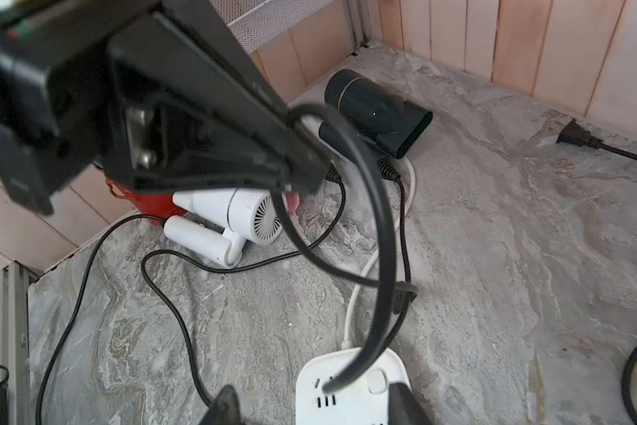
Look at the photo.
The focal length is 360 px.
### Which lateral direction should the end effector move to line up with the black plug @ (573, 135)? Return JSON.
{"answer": "right"}

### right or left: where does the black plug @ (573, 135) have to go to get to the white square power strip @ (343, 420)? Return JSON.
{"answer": "left"}

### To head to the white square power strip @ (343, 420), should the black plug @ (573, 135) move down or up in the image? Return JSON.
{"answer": "down"}

